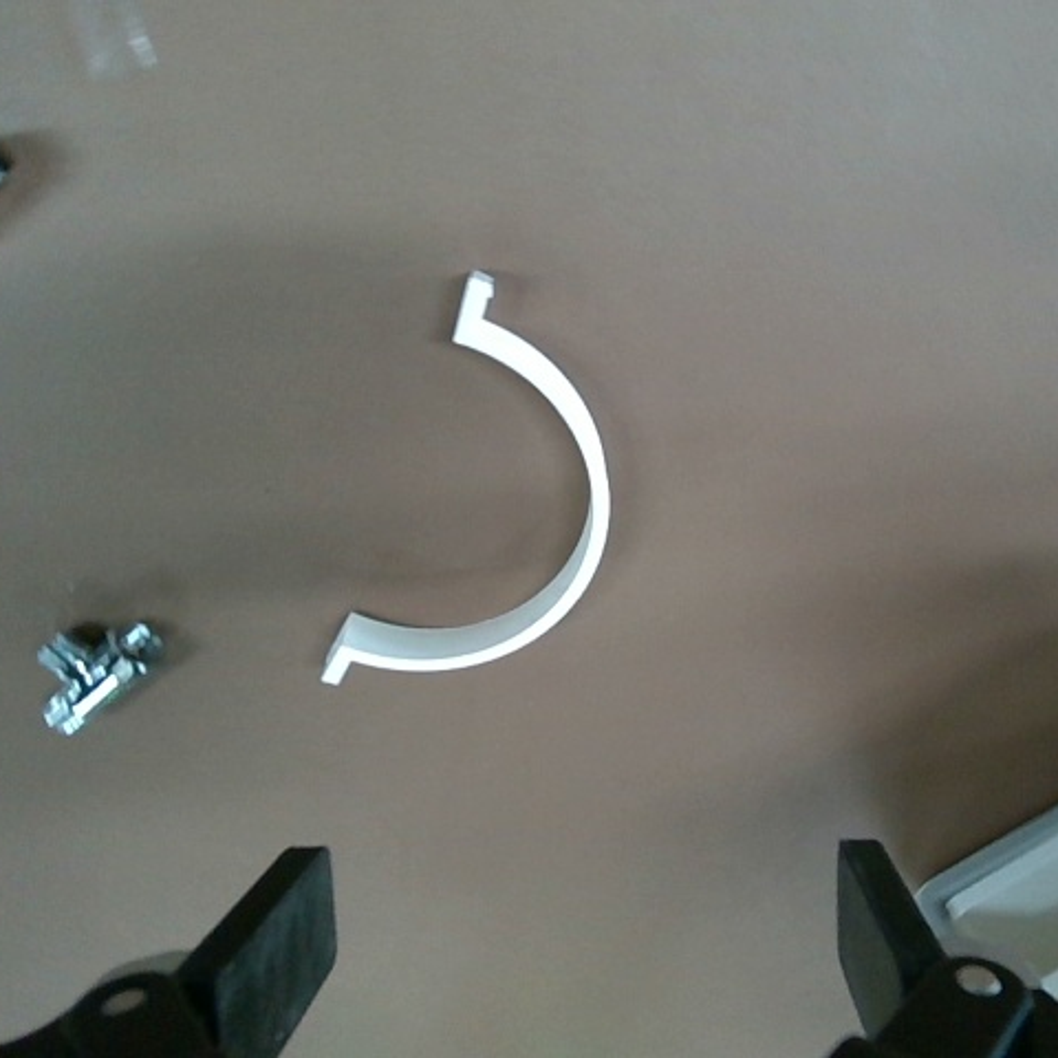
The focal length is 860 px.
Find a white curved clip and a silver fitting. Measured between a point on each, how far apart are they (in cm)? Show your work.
White curved clip: pixel (380, 644), depth ≈ 38.8 cm
Silver fitting: pixel (95, 660), depth ≈ 37.6 cm
Difference across the image ≈ 12.4 cm
Depth difference = 38.8 − 37.6 = 1.2 cm
Distance = √(difference across the image² + depth difference²) = √(12.4² + 1.2²) = 12.5 cm
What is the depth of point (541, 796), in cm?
45.1
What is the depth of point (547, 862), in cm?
47.1
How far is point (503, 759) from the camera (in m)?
0.439
